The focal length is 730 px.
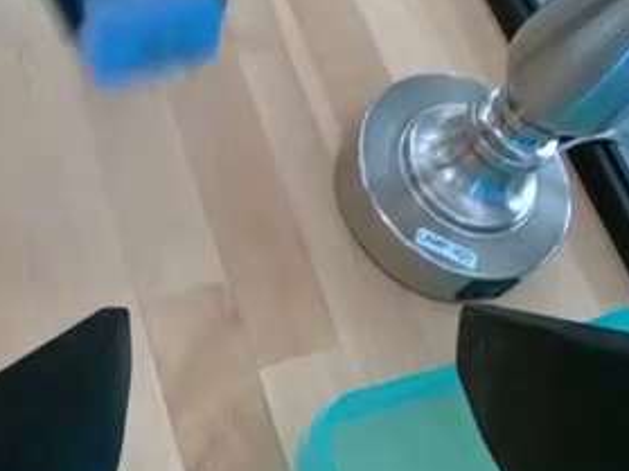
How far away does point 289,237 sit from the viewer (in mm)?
396

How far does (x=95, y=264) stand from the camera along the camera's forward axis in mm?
354

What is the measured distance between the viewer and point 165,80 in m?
0.409

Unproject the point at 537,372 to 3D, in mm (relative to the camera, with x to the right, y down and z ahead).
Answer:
(25, 16, 88)

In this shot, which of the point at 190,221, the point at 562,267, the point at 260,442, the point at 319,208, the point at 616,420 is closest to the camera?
the point at 616,420

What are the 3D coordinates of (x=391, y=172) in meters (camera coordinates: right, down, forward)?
(0.039, -0.033, 0.391)

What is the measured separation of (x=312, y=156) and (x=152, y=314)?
0.434 ft

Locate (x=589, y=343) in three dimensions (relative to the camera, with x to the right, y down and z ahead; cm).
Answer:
(2.9, 1.2, 8.3)

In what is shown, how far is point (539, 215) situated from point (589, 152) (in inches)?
3.53

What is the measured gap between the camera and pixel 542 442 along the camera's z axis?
0.288 ft

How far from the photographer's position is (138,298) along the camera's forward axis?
0.355 m

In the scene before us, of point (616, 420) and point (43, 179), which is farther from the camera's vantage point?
point (43, 179)

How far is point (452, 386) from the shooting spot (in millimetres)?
389

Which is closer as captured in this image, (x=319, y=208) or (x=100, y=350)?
(x=100, y=350)

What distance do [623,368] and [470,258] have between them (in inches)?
12.21

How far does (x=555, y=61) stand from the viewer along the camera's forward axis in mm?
308

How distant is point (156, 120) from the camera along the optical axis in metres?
0.397

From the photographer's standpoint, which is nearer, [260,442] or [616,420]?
[616,420]

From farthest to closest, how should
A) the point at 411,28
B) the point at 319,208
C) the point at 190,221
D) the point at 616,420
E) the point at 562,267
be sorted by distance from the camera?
the point at 411,28
the point at 562,267
the point at 319,208
the point at 190,221
the point at 616,420

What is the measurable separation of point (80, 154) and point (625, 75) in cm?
25.7

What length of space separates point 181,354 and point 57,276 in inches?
2.81

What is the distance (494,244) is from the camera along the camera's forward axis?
0.389m

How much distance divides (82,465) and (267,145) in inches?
13.49
